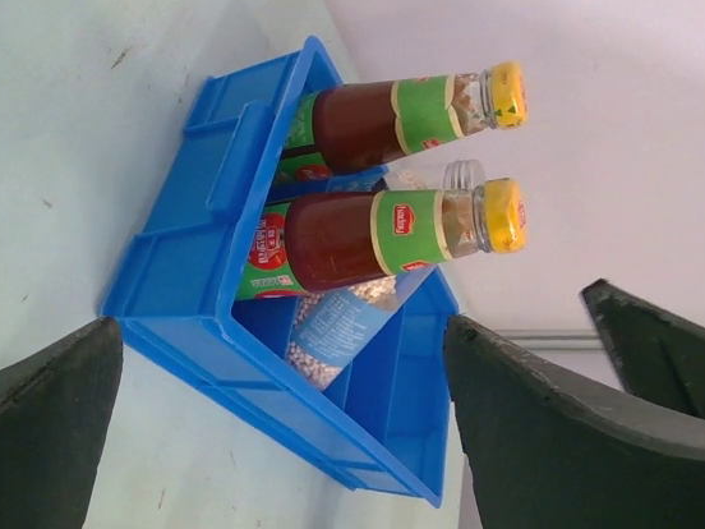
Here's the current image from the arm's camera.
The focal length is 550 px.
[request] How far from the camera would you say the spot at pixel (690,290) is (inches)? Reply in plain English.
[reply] 32.5 inches from the camera.
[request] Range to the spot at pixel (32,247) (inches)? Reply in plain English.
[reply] Looks like 9.3 inches.
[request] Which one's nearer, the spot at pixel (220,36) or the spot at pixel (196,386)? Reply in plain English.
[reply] The spot at pixel (196,386) is the nearer one.
